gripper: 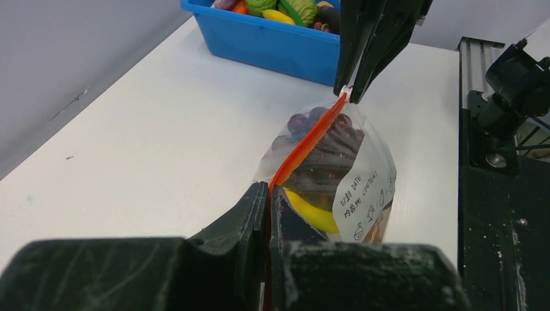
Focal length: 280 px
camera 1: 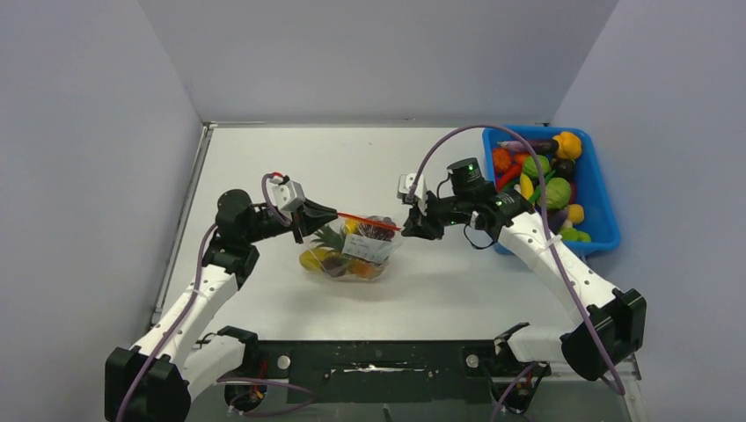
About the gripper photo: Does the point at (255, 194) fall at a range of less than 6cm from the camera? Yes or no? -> no
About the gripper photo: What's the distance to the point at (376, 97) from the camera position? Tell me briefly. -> The depth is 56.5cm.
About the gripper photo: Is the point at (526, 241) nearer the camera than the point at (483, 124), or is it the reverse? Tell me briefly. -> It's the point at (526, 241).
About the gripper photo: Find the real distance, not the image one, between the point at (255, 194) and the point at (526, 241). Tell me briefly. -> That's roughly 44.1cm.
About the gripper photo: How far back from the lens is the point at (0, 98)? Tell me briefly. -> 46.5cm, roughly.
